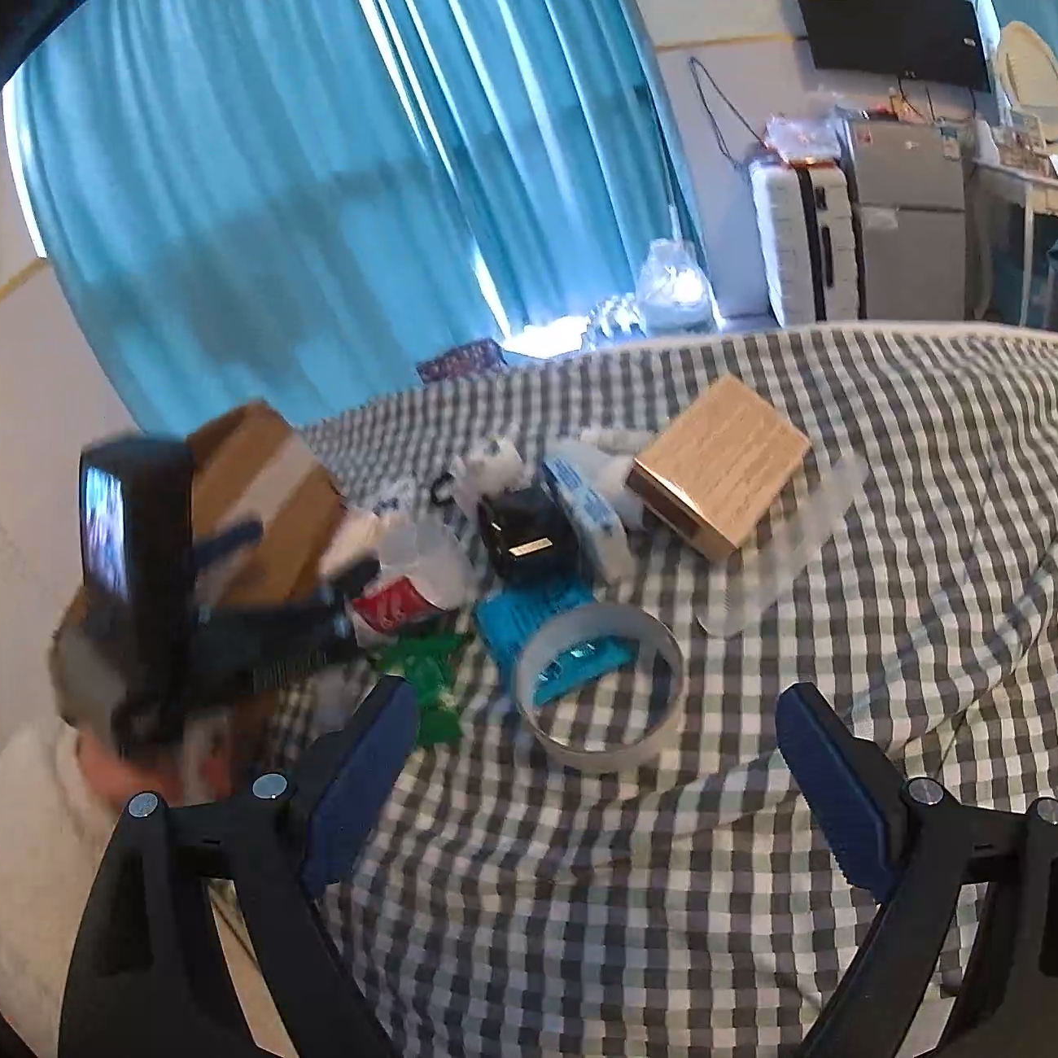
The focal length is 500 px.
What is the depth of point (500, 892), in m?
0.193
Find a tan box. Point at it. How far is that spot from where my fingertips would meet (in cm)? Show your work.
Where the fingertips would meet: pixel (603, 685), depth ≈ 12.9 cm
Tan box: pixel (710, 475), depth ≈ 26.7 cm
Forward = object depth − fingertip depth = 26.7 − 12.9 = 13.8 cm
Right of the fingertips ≈ 5.9 cm
Down from the fingertips ≈ -7.5 cm
Total distance = √(forward² + right² + down²) = √(13.8² + 5.9² + (-7.5)²) = 16.8 cm
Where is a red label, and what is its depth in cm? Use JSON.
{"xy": [389, 608], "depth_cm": 28.3}
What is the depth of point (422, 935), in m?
0.181
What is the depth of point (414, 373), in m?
1.367
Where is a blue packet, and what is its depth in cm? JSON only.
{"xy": [507, 618], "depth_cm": 29.2}
